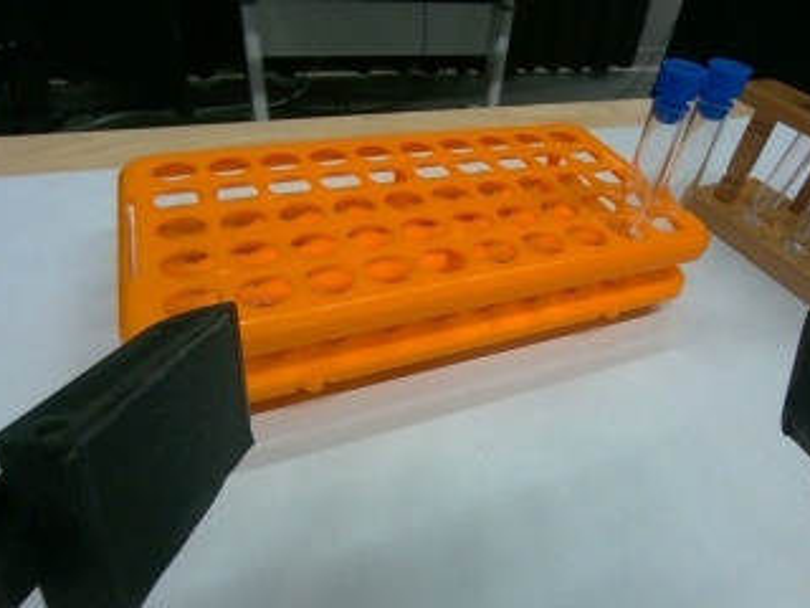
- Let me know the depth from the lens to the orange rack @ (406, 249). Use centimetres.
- 21.6 centimetres
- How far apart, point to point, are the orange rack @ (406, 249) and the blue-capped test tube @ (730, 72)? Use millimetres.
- 142 millimetres
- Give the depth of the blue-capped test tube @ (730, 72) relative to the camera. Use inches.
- 8.2 inches
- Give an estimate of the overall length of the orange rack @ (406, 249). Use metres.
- 0.240 metres
